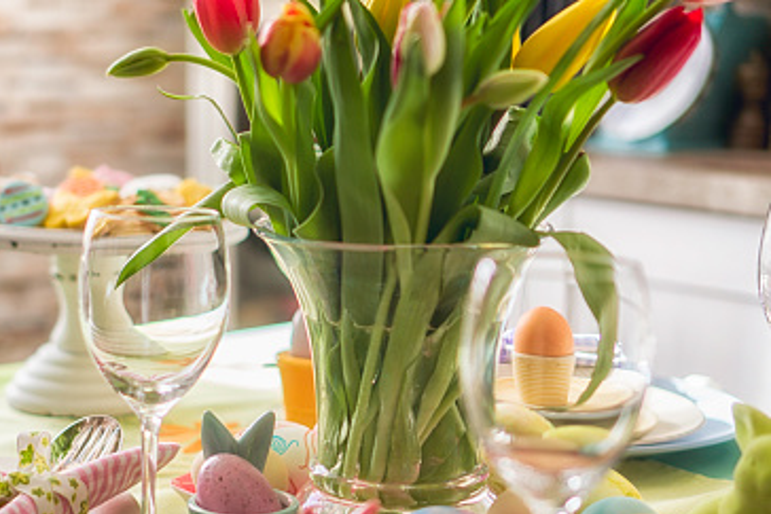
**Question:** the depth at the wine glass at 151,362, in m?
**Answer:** 1.055 meters.

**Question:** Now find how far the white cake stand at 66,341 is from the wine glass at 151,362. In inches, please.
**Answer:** 19.1 inches.

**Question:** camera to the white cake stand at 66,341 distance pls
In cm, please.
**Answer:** 153.3 centimeters.

